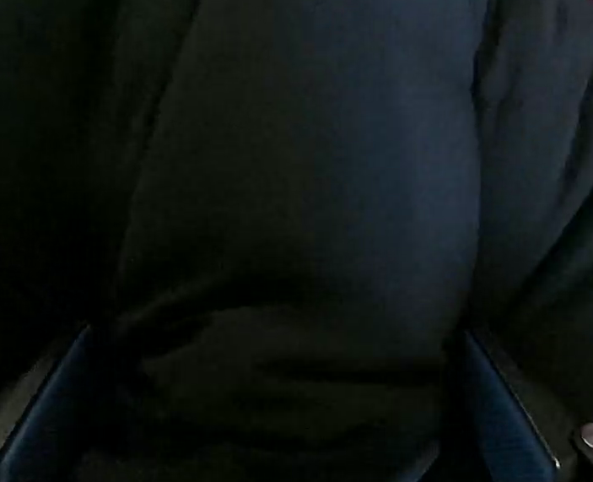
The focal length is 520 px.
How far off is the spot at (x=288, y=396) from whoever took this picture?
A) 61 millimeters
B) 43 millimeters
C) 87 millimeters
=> C
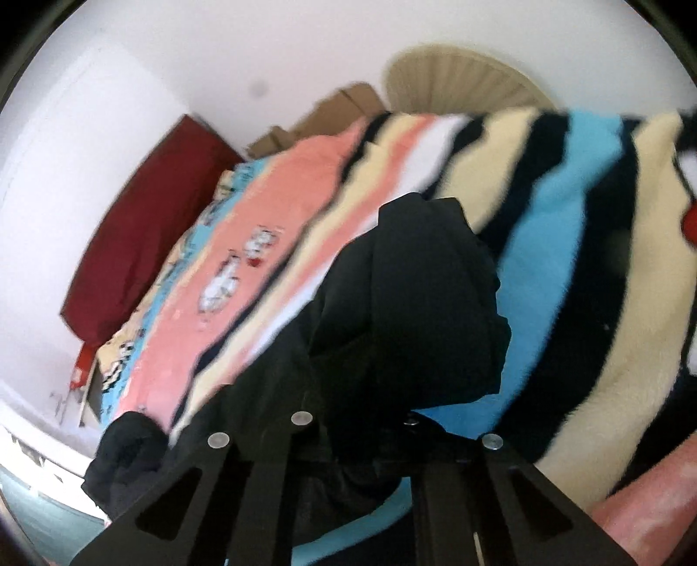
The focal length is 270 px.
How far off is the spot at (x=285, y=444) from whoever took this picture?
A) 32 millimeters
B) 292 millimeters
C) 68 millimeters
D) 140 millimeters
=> C
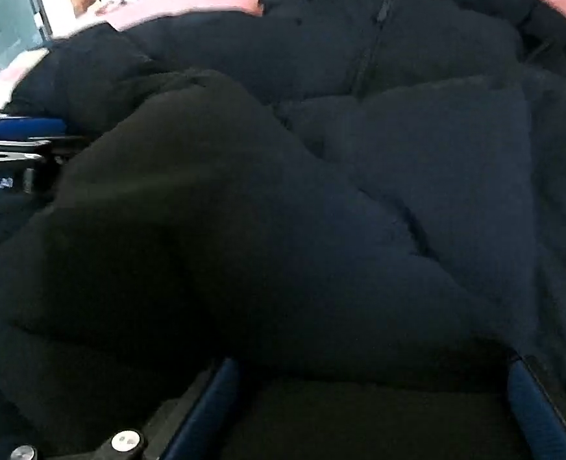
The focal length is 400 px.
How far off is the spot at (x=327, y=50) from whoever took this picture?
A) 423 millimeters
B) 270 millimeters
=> B
